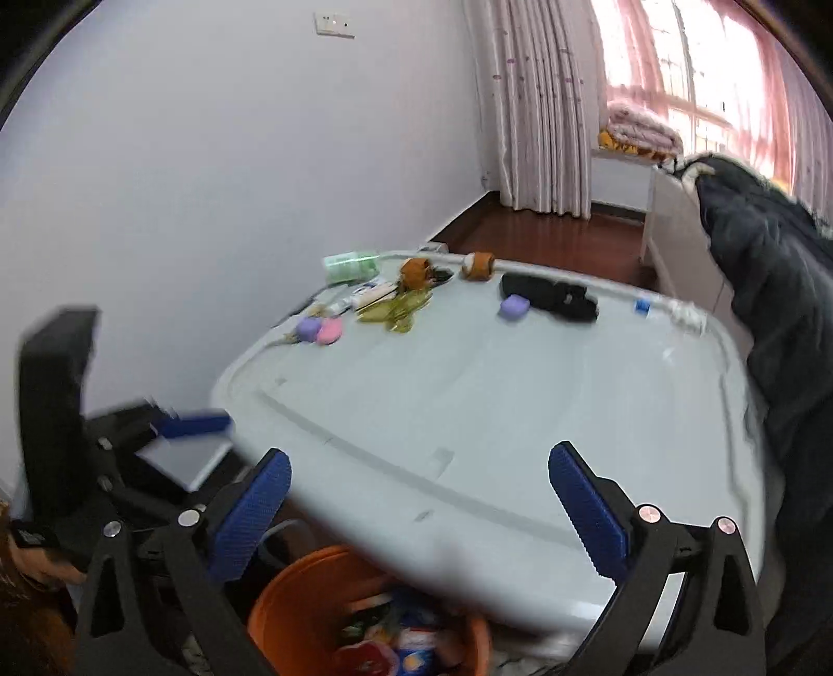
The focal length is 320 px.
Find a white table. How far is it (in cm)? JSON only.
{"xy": [520, 405], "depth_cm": 29.5}
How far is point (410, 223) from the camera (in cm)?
115.7
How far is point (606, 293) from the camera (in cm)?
41.2
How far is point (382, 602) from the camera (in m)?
0.38
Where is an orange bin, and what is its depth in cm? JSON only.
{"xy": [291, 614], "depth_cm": 26.2}
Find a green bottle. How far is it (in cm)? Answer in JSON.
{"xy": [349, 264], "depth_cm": 49.7}
